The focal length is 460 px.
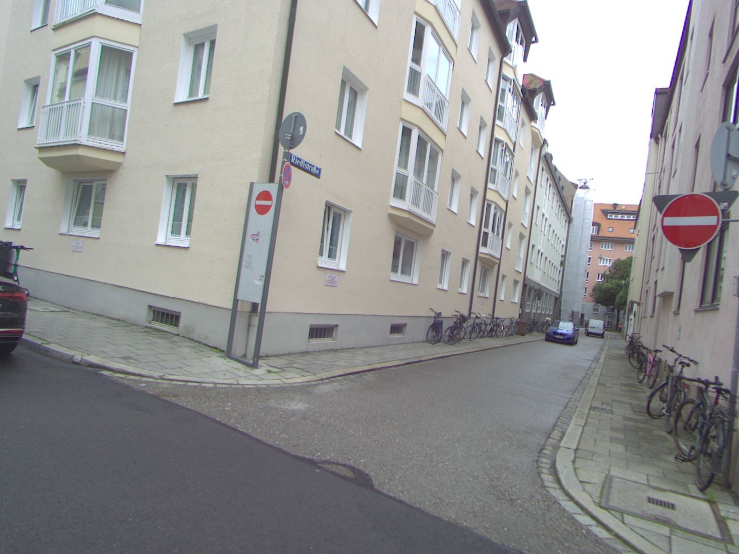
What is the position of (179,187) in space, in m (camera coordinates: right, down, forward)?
(-3.91, -1.77, 9.69)

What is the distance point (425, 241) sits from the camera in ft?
47.6

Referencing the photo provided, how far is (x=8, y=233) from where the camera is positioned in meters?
13.7

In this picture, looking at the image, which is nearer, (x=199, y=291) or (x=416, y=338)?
(x=199, y=291)

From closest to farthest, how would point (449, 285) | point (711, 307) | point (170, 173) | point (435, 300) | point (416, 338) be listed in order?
point (711, 307) → point (170, 173) → point (416, 338) → point (435, 300) → point (449, 285)

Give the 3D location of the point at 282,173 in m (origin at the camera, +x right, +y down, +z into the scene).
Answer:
(-1.55, -1.78, 8.30)

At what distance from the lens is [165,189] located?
9.55 m

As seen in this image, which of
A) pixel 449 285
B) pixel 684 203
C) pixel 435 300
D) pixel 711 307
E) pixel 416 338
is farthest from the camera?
pixel 449 285

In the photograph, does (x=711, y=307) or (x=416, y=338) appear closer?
(x=711, y=307)

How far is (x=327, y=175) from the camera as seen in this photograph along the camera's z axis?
964 centimetres

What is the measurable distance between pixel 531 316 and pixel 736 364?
30373 millimetres

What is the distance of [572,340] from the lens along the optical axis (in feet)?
90.4

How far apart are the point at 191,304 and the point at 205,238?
123 cm

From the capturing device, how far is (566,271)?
4958 centimetres

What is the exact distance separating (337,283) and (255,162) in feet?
11.0

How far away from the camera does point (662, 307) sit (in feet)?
48.2

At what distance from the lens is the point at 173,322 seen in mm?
9788

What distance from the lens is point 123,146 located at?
10.5 m

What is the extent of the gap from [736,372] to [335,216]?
777 centimetres

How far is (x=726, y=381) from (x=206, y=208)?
27.5 feet

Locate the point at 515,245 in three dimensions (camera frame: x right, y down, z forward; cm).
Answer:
(850, -177, 2617)

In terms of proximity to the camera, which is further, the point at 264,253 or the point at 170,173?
the point at 170,173

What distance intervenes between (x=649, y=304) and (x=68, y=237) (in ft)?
73.4
